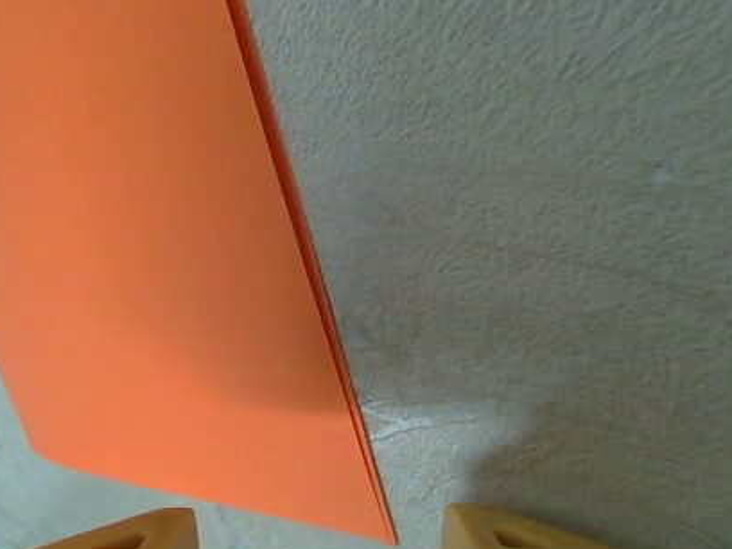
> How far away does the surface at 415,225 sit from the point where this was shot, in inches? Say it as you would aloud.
Three inches.
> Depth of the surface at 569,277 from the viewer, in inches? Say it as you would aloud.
Three inches.
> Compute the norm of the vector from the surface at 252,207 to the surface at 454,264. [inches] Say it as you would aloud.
One inch.
